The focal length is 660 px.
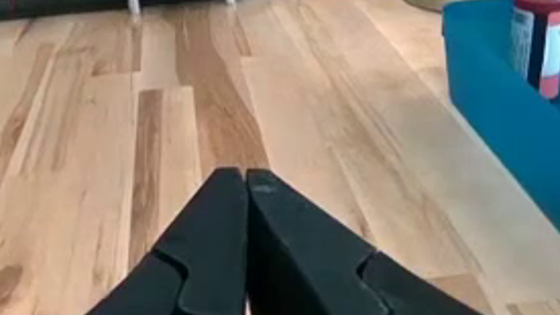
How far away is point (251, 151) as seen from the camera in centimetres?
44.9

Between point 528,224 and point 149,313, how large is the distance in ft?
1.141

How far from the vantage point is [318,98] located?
0.511 meters

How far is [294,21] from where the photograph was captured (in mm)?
658

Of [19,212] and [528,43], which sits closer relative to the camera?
[19,212]

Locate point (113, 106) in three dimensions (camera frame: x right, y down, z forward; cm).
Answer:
(-13.3, -4.0, 51.3)

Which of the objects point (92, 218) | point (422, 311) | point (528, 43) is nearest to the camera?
point (422, 311)

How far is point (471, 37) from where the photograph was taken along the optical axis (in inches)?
17.40

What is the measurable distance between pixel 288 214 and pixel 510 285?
0.278 metres

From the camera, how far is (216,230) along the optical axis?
8.2 centimetres

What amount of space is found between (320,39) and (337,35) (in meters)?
0.018

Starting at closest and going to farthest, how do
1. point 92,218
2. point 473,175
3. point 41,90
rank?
point 92,218 → point 473,175 → point 41,90

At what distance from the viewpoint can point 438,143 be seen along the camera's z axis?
451 mm

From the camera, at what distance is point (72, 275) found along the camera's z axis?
0.346 m

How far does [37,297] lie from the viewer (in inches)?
13.04

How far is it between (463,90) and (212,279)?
42.8 centimetres

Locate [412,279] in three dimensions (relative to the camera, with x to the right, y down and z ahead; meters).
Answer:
(0.013, 0.012, 0.072)

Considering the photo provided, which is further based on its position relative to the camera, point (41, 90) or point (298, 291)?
point (41, 90)

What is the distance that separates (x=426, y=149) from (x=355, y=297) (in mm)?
389

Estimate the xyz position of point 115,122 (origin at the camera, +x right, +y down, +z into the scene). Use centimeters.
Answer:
(-12.5, -2.6, 48.9)

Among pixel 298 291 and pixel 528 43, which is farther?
pixel 528 43

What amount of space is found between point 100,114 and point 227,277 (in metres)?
0.451

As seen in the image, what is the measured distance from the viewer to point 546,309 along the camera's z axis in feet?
1.074
